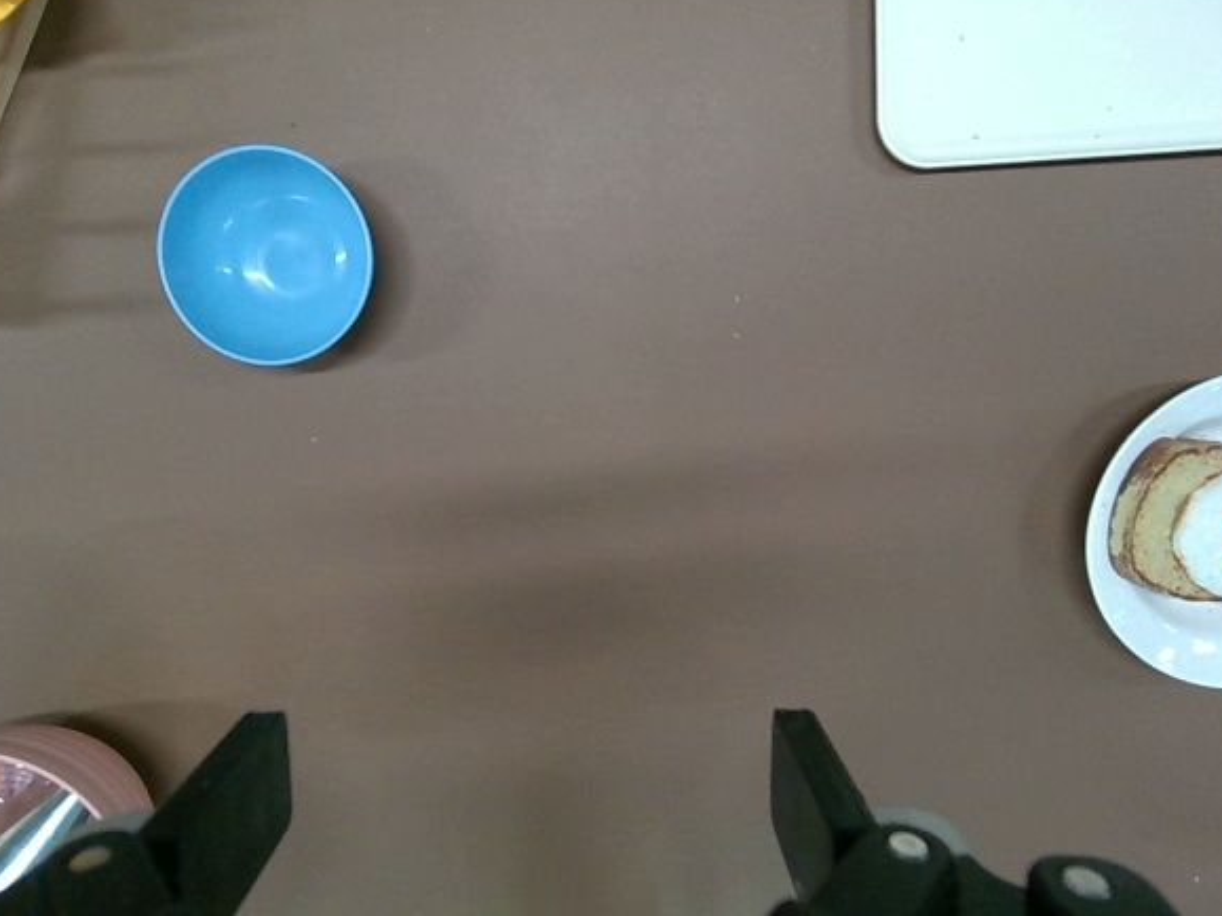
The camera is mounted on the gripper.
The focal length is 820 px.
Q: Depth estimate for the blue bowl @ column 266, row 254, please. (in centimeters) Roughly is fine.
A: 55 cm
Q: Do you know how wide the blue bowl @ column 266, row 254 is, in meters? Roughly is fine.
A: 0.13 m
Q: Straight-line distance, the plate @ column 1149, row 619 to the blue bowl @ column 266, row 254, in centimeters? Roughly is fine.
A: 65 cm
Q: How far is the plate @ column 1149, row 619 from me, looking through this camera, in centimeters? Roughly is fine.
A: 56 cm
